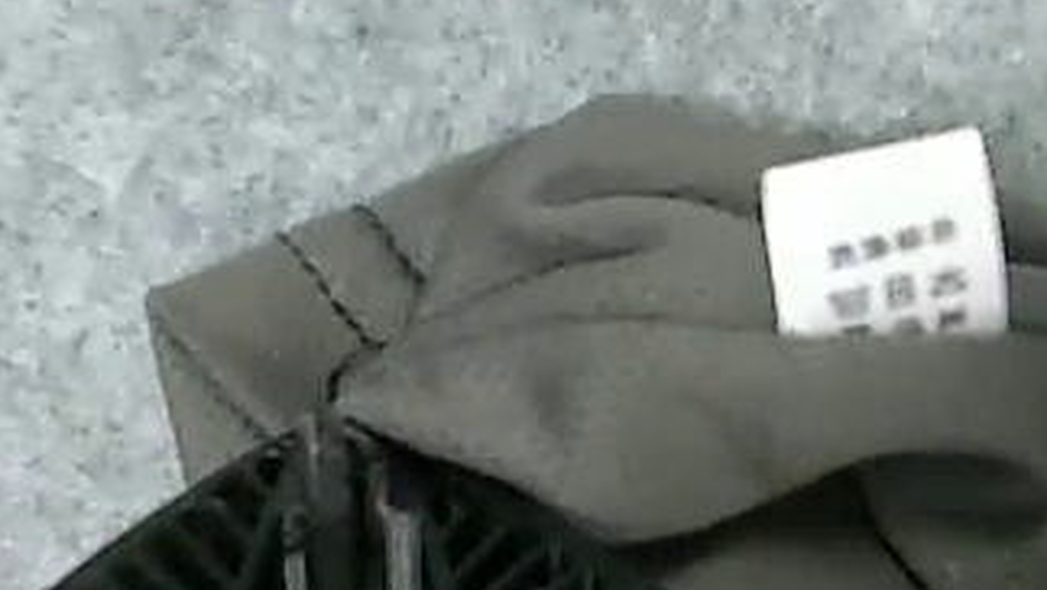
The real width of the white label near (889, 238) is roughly 1.8cm.
